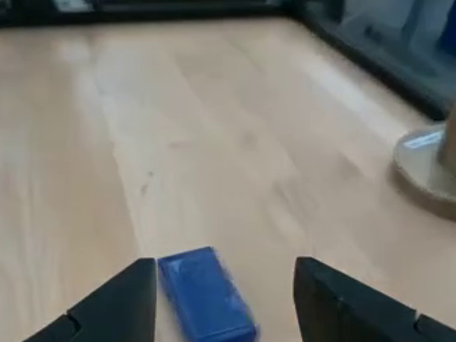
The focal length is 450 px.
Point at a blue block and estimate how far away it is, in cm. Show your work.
Location: (221, 333)
Endpoints: (177, 315), (238, 292)
Size in the image = √((238 - 177)² + (315 - 292)²) = 65 px
Actual size ≈ 3.3 cm
Depth = focal length × actual size / size in the image = 450 × 3.3 / 65 = 22.8 cm
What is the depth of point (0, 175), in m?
0.328
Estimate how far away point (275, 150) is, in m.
0.371
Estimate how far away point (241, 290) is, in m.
0.254
